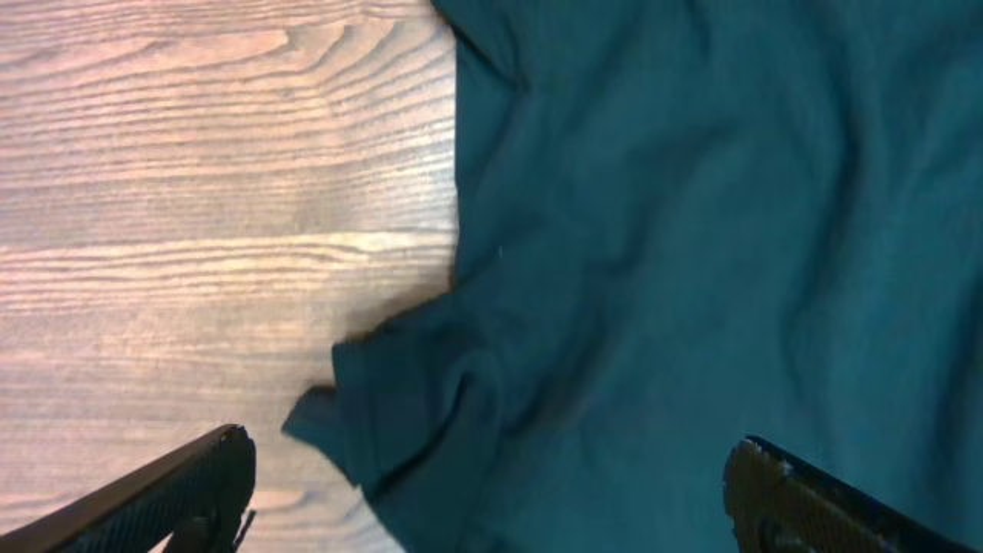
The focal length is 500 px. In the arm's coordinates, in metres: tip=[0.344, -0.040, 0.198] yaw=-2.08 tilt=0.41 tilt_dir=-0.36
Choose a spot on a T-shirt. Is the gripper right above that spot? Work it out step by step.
T-shirt: pixel (718, 263)
Going straight down, the gripper lands at: (512, 316)
Offset right in the picture ≈ 0.118 m
Offset up in the picture ≈ 0.033 m
Picture right, in the arm's axes = (cos(yaw), sin(yaw)) = (cos(-2.08), sin(-2.08)) = (-0.487, -0.873)
Picture up, in the arm's axes = (-sin(yaw), cos(yaw)) = (0.873, -0.487)
Move = offset right × picture right + offset up × picture up = 0.118 × (-0.487, -0.873) + 0.033 × (0.873, -0.487) = (-0.029, -0.119) m
Target = tip + move = (0.344, -0.040) + (-0.029, -0.119) = (0.315, -0.159) m
Length of the move = √((-0.029)² + (-0.119)²) = 0.122 m
Lined up (within 0.02 m)? 0.122 ≥ 0.02, so no
